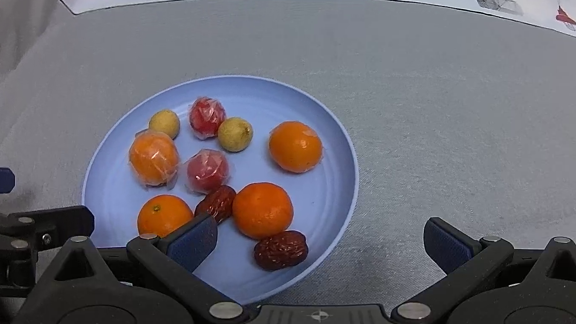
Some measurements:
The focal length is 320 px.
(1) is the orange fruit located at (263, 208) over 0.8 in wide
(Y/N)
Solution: Y
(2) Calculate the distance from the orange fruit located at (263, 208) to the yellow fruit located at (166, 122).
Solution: about 4.6 in
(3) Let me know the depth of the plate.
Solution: about 8.7 in
